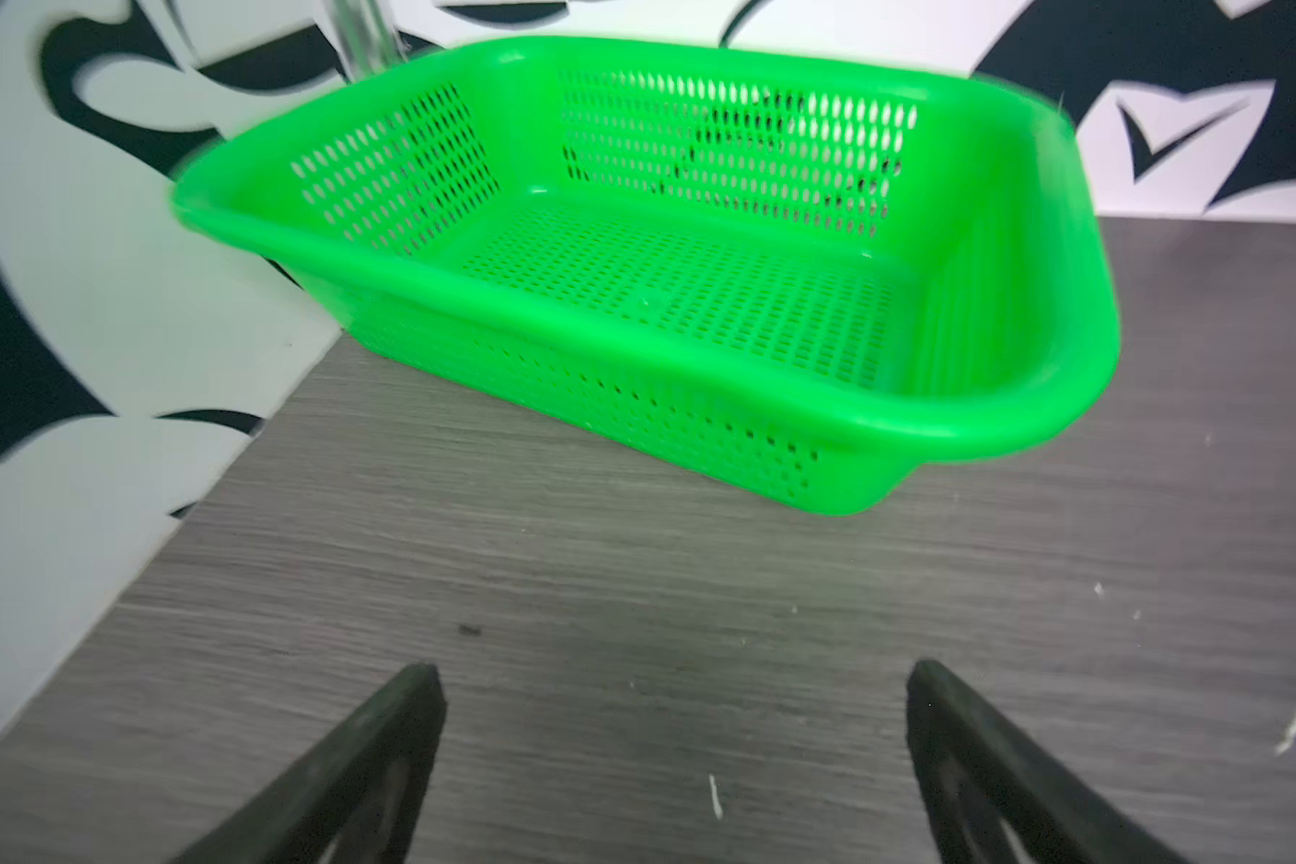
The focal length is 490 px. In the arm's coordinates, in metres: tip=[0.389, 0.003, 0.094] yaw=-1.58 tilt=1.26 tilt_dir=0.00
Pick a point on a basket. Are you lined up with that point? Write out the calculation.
Basket: at (631, 354)
Where the gripper would land if it went straight down: (668, 787)
Offset right in the picture: about -0.008 m
Offset up in the picture: about 0.080 m
Picture right, in the arm's axes = (cos(yaw), sin(yaw)) = (cos(-1.58), sin(-1.58)) = (-0.009, -1.000)
Picture up, in the arm's axes = (-sin(yaw), cos(yaw)) = (1.000, -0.009)
Move = offset right * picture right + offset up * picture up = -0.008 * (-0.009, -1.000) + 0.080 * (1.000, -0.009) = (0.080, 0.007) m
Goal = tip + move = (0.389, 0.003) + (0.080, 0.007) = (0.469, 0.010) m
Length of the move = sqrt(0.080^2 + 0.007^2) = 0.080 m
Lined up (within 0.02 m)? 0.080 >= 0.02, so no
